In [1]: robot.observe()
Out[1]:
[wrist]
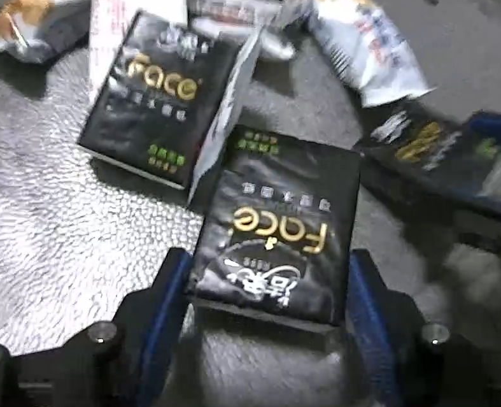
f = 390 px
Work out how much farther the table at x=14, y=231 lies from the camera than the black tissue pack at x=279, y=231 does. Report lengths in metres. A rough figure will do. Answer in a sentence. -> I'd say 0.03 m.
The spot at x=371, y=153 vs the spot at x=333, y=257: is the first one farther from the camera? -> yes
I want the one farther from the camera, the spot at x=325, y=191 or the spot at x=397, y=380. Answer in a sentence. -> My answer is the spot at x=325, y=191.
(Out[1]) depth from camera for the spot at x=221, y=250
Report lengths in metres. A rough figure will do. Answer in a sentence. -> The depth is 0.11 m.
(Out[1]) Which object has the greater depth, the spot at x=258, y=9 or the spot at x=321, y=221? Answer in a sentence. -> I'd go with the spot at x=258, y=9.
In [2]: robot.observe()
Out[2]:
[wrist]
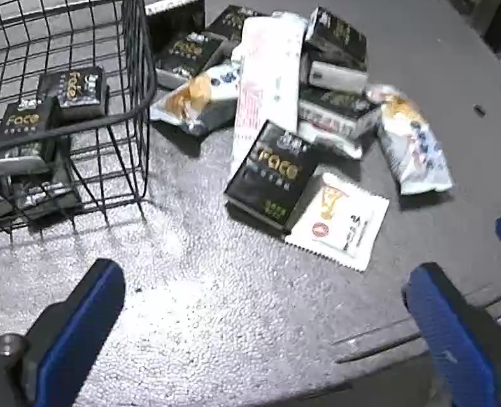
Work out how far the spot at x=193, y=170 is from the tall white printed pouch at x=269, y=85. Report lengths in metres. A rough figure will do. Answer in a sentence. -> I get 0.09 m.
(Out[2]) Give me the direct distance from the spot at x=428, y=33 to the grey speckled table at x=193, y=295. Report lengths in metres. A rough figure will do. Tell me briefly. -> ~0.41 m
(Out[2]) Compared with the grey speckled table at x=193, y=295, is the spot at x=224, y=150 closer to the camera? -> no
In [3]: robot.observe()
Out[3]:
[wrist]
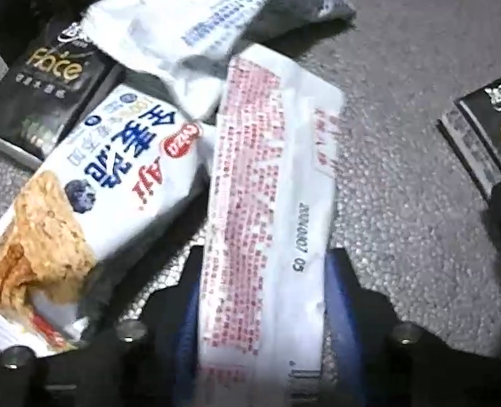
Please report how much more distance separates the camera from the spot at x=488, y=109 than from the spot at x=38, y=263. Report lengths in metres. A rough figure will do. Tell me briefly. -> by 0.03 m
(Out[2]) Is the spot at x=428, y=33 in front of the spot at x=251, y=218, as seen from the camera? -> no
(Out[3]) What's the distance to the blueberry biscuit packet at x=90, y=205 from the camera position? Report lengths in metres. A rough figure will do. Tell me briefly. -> Maybe 0.11 m.
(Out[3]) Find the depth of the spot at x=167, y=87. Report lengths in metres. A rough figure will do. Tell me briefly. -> 0.12 m or so.
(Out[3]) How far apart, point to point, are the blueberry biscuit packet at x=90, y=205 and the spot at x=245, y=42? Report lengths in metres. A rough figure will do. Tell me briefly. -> Looks like 0.08 m.
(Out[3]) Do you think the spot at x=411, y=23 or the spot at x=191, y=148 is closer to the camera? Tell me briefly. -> Closer: the spot at x=191, y=148
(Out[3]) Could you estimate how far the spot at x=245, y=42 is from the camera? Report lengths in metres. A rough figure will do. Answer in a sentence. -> It's about 0.13 m away.
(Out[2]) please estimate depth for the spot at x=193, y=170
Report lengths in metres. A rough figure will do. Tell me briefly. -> Close to 0.30 m.
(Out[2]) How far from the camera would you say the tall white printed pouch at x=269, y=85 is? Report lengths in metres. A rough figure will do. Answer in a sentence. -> That's 0.29 m.
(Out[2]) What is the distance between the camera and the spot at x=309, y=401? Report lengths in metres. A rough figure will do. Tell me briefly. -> Looks like 0.65 m.
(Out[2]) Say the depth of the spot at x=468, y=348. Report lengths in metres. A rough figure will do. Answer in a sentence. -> It's 0.07 m away.
